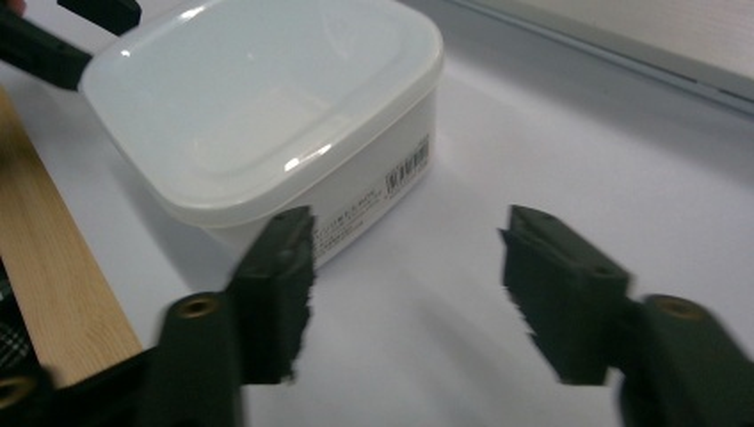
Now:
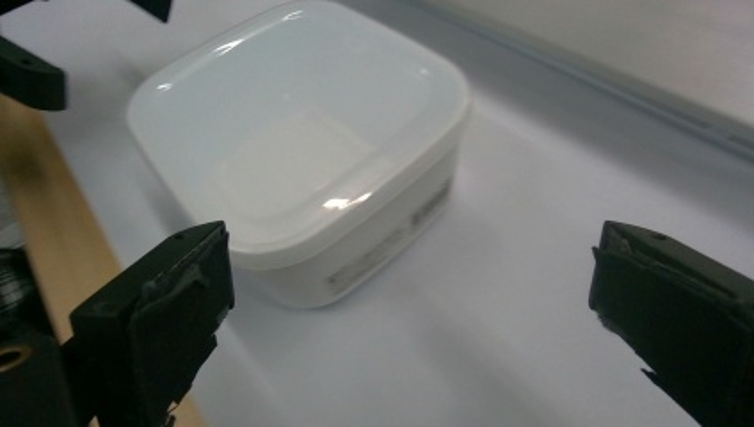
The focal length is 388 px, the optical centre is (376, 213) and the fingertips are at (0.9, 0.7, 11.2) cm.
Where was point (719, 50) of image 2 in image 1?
[706, 4]
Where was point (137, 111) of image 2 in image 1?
[95, 80]
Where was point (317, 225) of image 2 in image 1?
[275, 178]
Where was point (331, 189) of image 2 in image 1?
[291, 143]
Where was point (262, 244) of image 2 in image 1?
[219, 199]
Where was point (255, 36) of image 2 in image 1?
[221, 2]
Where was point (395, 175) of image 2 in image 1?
[358, 127]
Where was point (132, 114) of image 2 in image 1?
[90, 83]
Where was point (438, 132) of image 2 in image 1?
[407, 80]
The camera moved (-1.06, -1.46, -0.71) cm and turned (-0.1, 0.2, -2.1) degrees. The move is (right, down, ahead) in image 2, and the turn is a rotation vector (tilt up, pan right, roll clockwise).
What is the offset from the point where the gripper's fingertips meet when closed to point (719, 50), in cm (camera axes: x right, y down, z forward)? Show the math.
Same point in image 1: (706, 4)
Lens distortion: small
Without the rotation = (706, 4) rotated by (0.1, -0.2, 2.1) degrees = (711, 16)
Disparity in y = 16 - 50 = -34 px
Pixels from centre = 16 - 213 = -197 px
Depth = (focal length * move down - pixels from centre * move ahead) / disparity = (388 * (-1.46) - (-197) * (-0.71)) / (-34) = (-566.48 - 139.87) / (-34) = -706.35 / (-34) = 20.8 cm
Right of the camera = (x - centre x) * depth / focal length = (719 - 376) * 20.8 / 388 = 18.4 cm
Down from the camera = (y - centre y) * depth / focal length = (50 - 213) * 20.8 / 388 = -8.7 cm
From the fingertips = (right, down, depth) - fingertips = (18.4, -8.7, 20.8) - (0.9, 0.7, 11.2) = (17.5, -9.4, 9.6) cm
If I closed now, would that point be between the fingertips? no
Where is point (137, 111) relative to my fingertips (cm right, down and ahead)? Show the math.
Same point in image 1: (95, 80)
Lens distortion: small
Without the rotation = (95, 80) rotated by (0.1, -0.2, 2.1) degrees = (98, 69)
Disparity in y = 69 - 111 = -42 px
Pixels from centre = 69 - 213 = -144 px
Depth = (focal length * move down - pixels from centre * move ahead) / disparity = (388 * (-1.46) - (-144) * (-0.71)) / (-42) = (-566.48 - 102.24) / (-42) = -668.72 / (-42) = 15.9 cm
Right of the camera = (x - centre x) * depth / focal length = (137 - 376) * 15.9 / 388 = -9.8 cm
Down from the camera = (y - centre y) * depth / focal length = (111 - 213) * 15.9 / 388 = -4.2 cm
From the fingertips = (right, down, depth) - fingertips = (-9.8, -4.2, 15.9) - (0.9, 0.7, 11.2) = (-10.7, -4.9, 4.7) cm
If I closed now, would that point be between the fingertips? no
